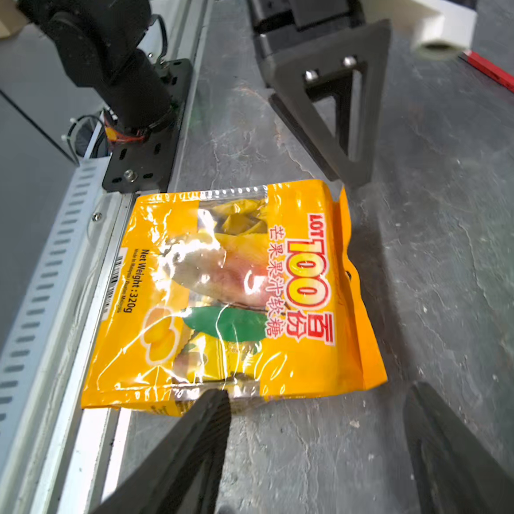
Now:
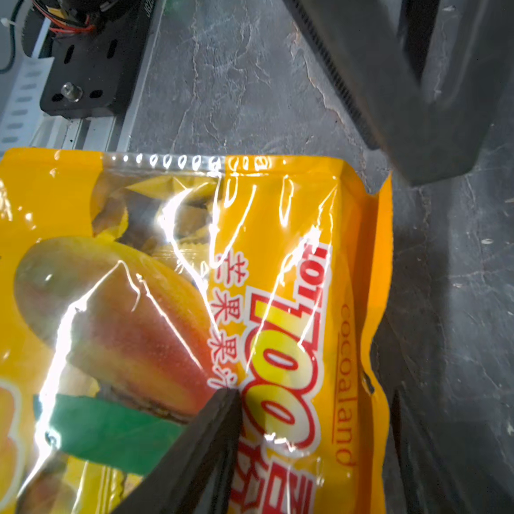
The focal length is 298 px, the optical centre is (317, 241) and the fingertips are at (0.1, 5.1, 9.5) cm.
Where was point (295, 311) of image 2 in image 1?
[311, 242]
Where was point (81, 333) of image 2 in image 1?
[200, 278]
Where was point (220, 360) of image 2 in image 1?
[273, 274]
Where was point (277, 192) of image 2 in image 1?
[294, 196]
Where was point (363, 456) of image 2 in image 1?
[348, 301]
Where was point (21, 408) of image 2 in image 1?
[174, 316]
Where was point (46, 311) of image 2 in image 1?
[180, 270]
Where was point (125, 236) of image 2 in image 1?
[214, 230]
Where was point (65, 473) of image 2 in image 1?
[197, 345]
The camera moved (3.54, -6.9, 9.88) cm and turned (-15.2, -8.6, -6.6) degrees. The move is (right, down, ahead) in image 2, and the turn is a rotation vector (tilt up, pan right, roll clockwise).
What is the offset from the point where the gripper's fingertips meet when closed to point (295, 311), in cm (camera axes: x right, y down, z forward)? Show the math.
In image 1: (311, 242)
Lens distortion: small
Corrected for the turn = (311, 242) rotated by (15.2, 8.6, 6.6) degrees = (361, 163)
Shift in y = 163 - 311 = -148 px
Pixels from centre = 163 - 241 = -78 px
Depth = (focal length × move down - pixels from centre × move ahead) / shift = (298 × (-6.9) - (-78) × 9.88) / (-148) = (-2056.2 - (-770.64)) / (-148) = -1285.56 / (-148) = 8.7 cm
Right of the camera ≈ -0.6 cm
Down from the camera ≈ 1.9 cm
Offset = (right, down, depth) - fingertips = (-0.6, 1.9, 8.7) - (0.1, 5.1, 9.5) = (-0.7, -3.2, -0.8) cm
If I closed now, would that point be between the fingertips? no
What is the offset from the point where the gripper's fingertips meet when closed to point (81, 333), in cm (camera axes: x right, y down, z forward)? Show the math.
In image 1: (200, 278)
Lens distortion: small
Corrected for the turn = (200, 278) rotated by (15.2, 8.6, 6.6) degrees = (250, 188)
Shift in x = 250 - 81 = 169 px
Pixels from centre = 250 - 317 = -67 px
Depth = (focal length × move right - pixels from centre × move ahead) / shift = (298 × 3.54 - (-67) × 9.88) / 169 = (1054.92 - (-661.96)) / 169 = 1716.88 / 169 = 10.2 cm
Right of the camera ≈ -8.1 cm
Down from the camera ≈ 2.9 cm
Offset = (right, down, depth) - fingertips = (-8.1, 2.9, 10.2) - (0.1, 5.1, 9.5) = (-8.2, -2.2, 0.7) cm
If I closed now, would that point be between the fingertips? no
